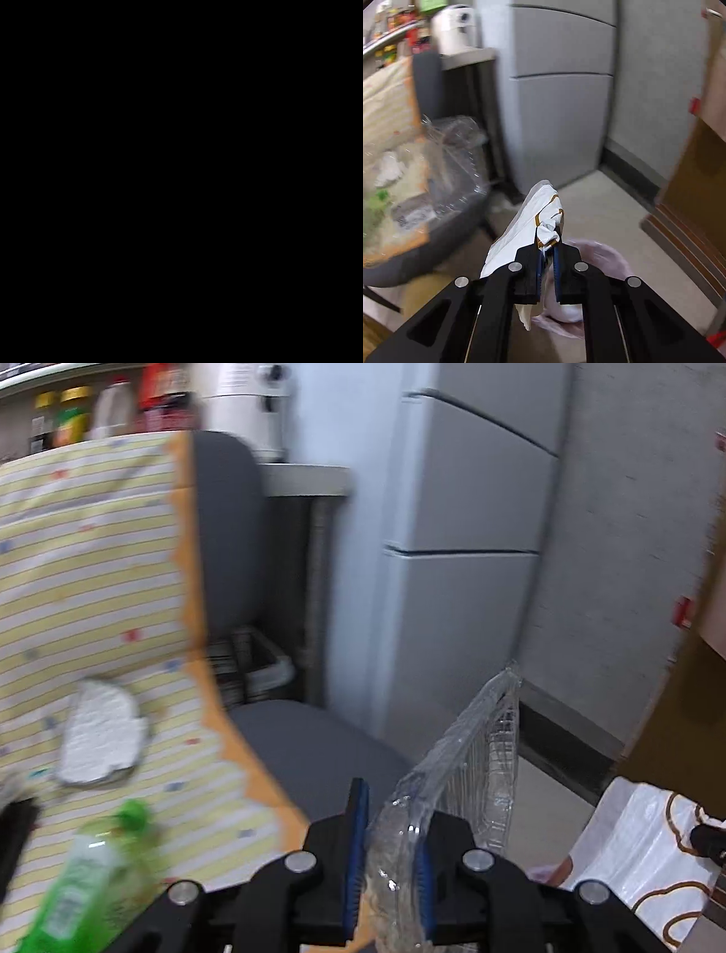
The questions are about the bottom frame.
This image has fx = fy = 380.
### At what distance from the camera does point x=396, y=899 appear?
approximately 0.079 m

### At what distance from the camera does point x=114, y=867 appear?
approximately 0.180 m

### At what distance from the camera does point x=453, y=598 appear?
approximately 0.716 m

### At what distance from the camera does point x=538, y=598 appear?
approximately 0.999 m

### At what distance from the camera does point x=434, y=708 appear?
approximately 0.852 m

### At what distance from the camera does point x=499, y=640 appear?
approximately 0.934 m

